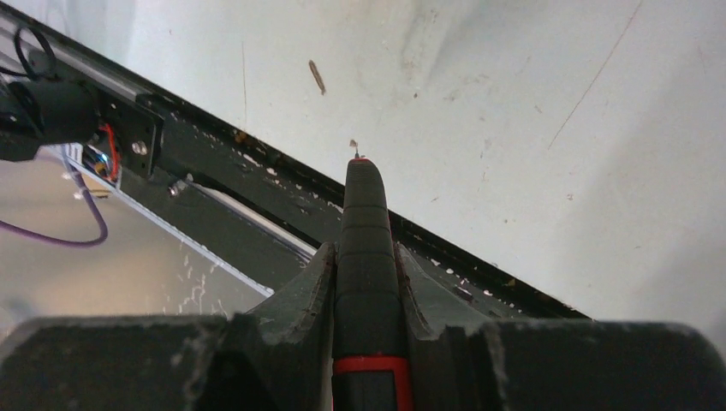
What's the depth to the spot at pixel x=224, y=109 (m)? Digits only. 0.340
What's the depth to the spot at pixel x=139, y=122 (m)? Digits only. 0.371
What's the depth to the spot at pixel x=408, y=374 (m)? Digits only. 0.082
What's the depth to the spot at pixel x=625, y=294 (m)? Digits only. 0.254
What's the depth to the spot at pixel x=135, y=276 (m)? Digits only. 0.457
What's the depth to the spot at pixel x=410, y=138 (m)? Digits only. 0.282
